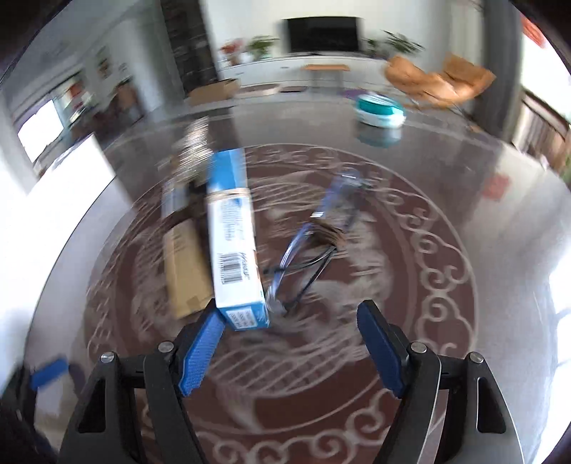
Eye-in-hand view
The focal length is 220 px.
more distant of the carton @ (232, 243) / point (341, 75): point (341, 75)
the carton @ (232, 243) → point (408, 327) length: 4.4 in
point (134, 263) depth: 6.3 in
depth to point (395, 72): 45.8 in
point (285, 211) compared to point (408, 327), nearer: point (408, 327)
Euclidean distance point (300, 385) to point (395, 72): 76.9 in
point (306, 219) behind point (300, 385) (depth): 2.6 in
